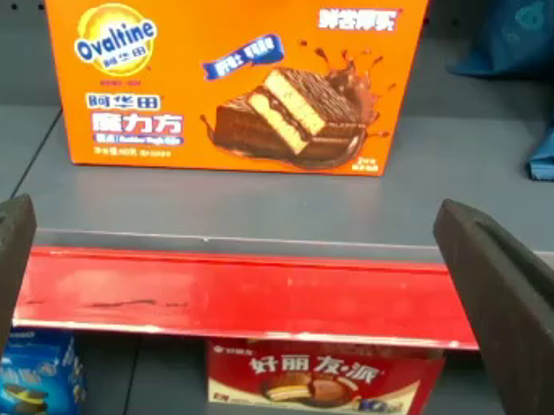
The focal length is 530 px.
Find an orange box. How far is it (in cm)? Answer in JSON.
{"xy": [236, 65], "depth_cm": 25.4}
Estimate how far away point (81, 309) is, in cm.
25.5
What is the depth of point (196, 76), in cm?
25.9
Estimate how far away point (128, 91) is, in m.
0.267
